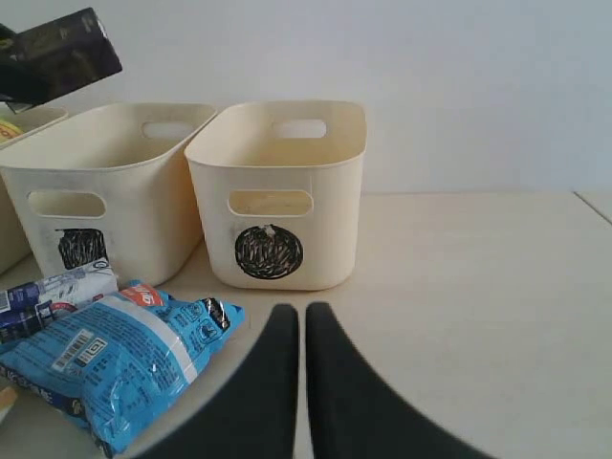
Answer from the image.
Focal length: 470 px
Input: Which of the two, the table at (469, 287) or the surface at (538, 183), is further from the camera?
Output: That's the surface at (538, 183).
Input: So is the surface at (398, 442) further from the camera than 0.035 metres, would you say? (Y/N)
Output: Y
